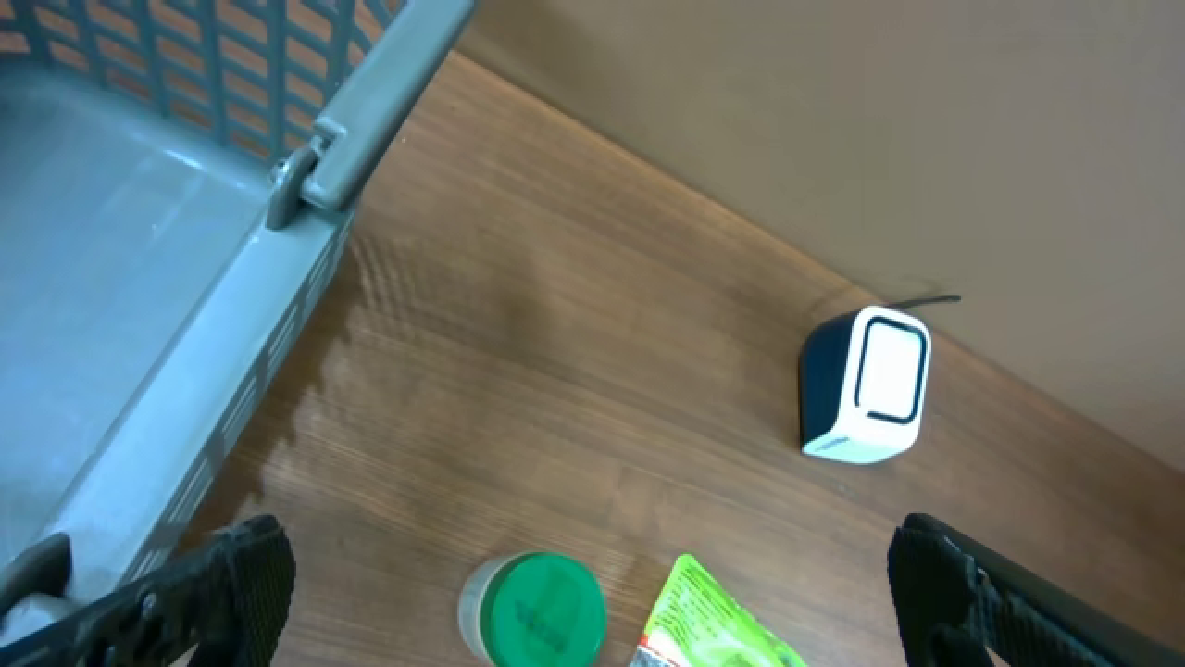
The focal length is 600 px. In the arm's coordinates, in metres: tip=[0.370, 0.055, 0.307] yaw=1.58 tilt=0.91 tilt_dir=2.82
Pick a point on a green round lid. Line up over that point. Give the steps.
Green round lid: pixel (545, 619)
Going straight down, the gripper lands at: (388, 568)
Gap right in the picture: about 0.076 m
Gap up in the picture: about -0.025 m
Picture right, in the arm's axes = (cos(yaw), sin(yaw)) = (cos(1.58), sin(1.58)) = (-0.009, 1.000)
Picture up, in the arm's axes = (-sin(yaw), cos(yaw)) = (-1.000, -0.009)
Move = gap right * picture right + gap up * picture up = 0.076 * (-0.009, 1.000) + (-0.025) * (-1.000, -0.009) = (0.024, 0.076) m
New position = tip + move = (0.370, 0.055) + (0.024, 0.076) = (0.394, 0.131) m
Length of the move = sqrt(0.024^2 + 0.076^2) = 0.080 m
Lined up already (within 0.02 m)? 0.080 >= 0.02, so no
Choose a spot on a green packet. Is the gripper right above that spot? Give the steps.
Green packet: pixel (700, 632)
Going straight down, the gripper lands at: (388, 568)
Gap right in the picture: about 0.211 m
Gap up in the picture: about -0.039 m
Picture right, in the arm's axes = (cos(yaw), sin(yaw)) = (cos(1.58), sin(1.58)) = (-0.009, 1.000)
Picture up, in the arm's axes = (-sin(yaw), cos(yaw)) = (-1.000, -0.009)
Move = gap right * picture right + gap up * picture up = 0.211 * (-0.009, 1.000) + (-0.039) * (-1.000, -0.009) = (0.037, 0.211) m
New position = tip + move = (0.370, 0.055) + (0.037, 0.211) = (0.407, 0.266) m
Length of the move = sqrt(0.037^2 + 0.211^2) = 0.214 m
Lined up (within 0.02 m)? 0.214 >= 0.02, so no
